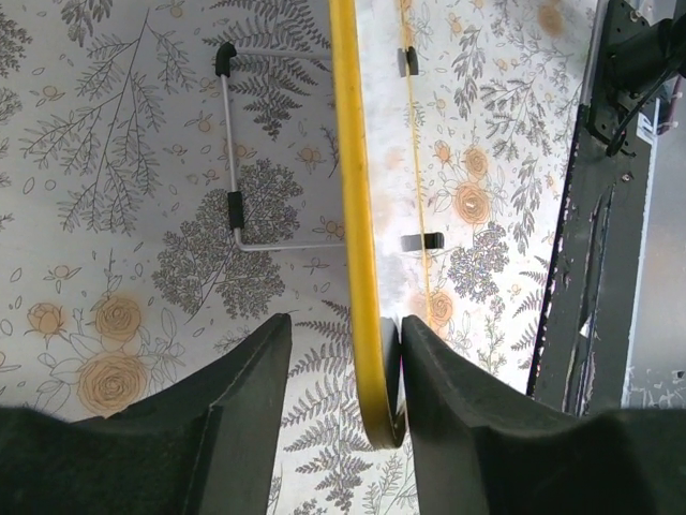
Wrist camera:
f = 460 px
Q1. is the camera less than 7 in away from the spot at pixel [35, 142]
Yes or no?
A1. No.

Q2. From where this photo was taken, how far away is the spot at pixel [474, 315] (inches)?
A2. 16.1 in.

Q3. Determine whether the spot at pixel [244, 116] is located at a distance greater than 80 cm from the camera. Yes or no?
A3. No.

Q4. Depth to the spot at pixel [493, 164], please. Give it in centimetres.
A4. 44.6 cm.

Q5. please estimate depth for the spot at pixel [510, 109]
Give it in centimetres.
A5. 46.7 cm.

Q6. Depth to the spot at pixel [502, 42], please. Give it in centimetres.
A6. 47.7 cm.

